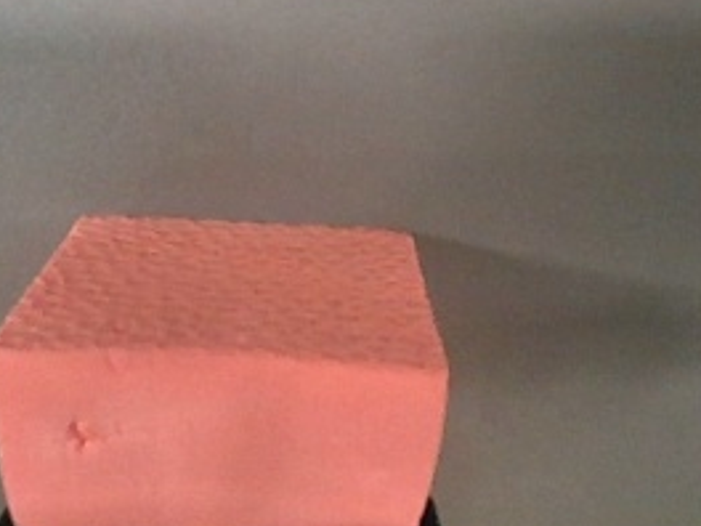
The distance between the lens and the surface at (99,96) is 173 mm.
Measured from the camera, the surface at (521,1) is 171 mm away.
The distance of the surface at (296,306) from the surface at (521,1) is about 67 mm.
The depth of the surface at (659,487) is 205 mm.
